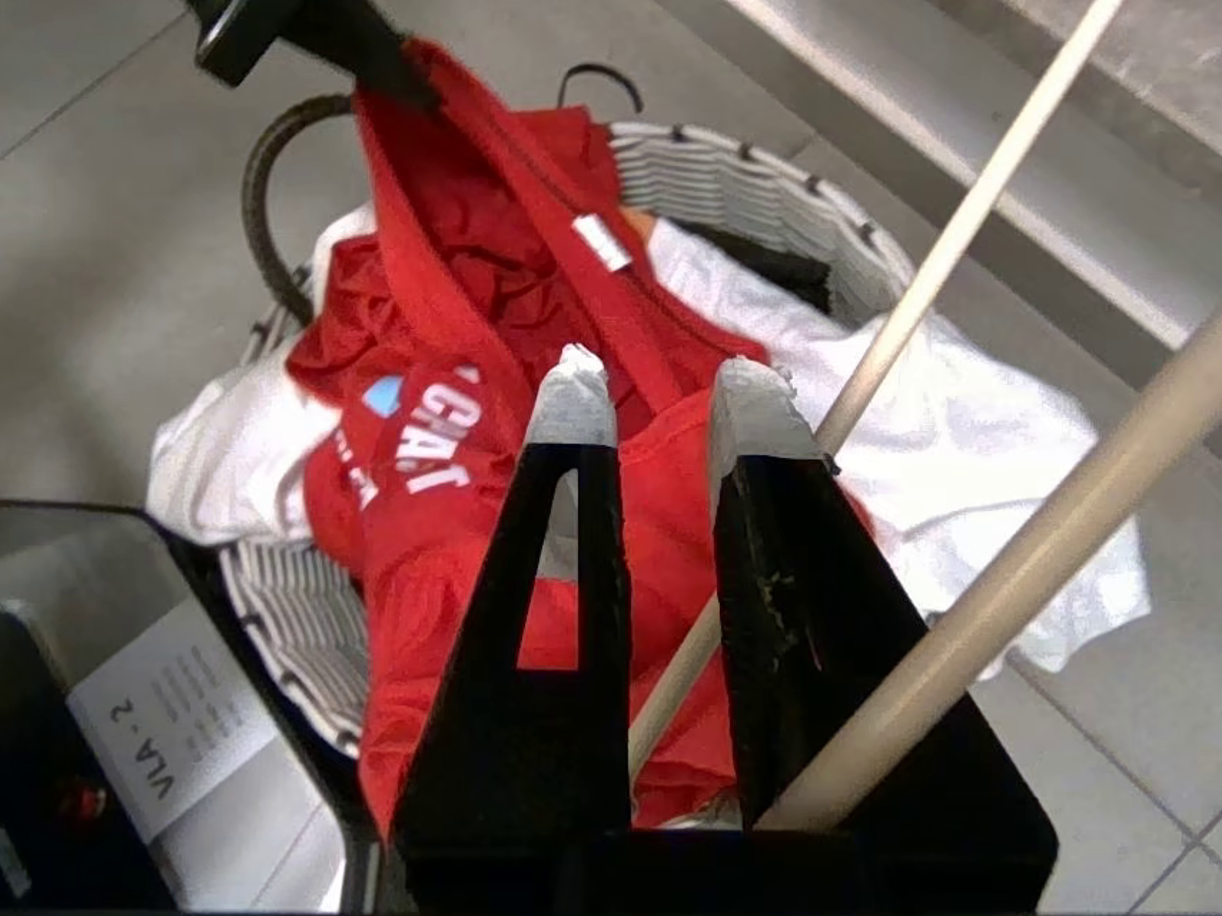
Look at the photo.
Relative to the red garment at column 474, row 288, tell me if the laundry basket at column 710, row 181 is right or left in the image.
right
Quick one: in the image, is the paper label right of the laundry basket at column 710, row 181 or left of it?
left
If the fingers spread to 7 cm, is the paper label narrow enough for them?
no
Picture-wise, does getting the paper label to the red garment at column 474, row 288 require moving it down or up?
up
